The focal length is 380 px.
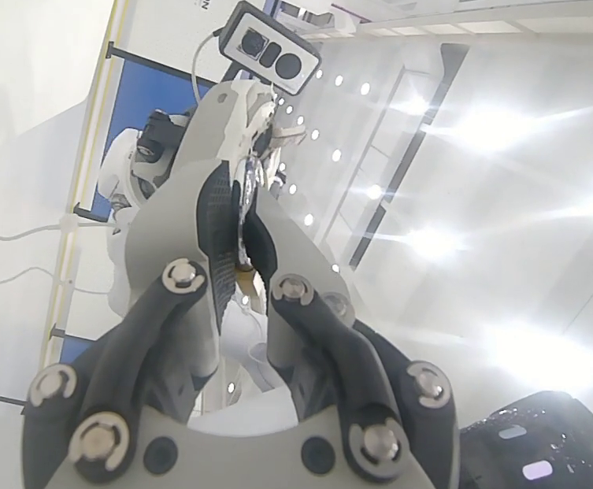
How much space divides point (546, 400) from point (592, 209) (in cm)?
436.2

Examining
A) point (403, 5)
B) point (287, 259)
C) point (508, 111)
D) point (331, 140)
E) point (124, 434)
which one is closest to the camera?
point (124, 434)

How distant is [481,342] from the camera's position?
4.962 m

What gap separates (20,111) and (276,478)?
482 millimetres

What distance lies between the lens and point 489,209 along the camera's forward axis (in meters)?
4.767

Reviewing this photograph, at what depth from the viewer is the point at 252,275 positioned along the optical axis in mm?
122

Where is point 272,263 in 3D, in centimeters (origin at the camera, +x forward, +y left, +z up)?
(10.7, 0.7, -0.5)

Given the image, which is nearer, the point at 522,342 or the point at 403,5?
the point at 522,342

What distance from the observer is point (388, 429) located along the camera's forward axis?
0.224 feet

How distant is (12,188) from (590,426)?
8.589ft

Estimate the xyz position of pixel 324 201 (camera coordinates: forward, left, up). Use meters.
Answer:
(6.671, -0.477, 0.746)

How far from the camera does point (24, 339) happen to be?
3.093m

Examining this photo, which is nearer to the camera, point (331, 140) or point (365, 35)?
point (365, 35)

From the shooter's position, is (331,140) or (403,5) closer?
(403,5)

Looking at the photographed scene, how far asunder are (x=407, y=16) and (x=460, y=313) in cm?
400.3

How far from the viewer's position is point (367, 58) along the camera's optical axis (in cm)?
584.1

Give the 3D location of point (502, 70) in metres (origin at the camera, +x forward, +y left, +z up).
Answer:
(4.532, -2.465, 2.072)

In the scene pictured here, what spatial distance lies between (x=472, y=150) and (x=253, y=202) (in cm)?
535.0

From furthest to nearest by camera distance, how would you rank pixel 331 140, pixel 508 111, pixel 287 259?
pixel 331 140, pixel 508 111, pixel 287 259

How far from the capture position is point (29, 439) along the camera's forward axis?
63mm

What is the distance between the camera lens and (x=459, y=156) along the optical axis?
5005 mm

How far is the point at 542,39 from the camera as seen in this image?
13.641 feet

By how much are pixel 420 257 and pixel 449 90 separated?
227.8 centimetres
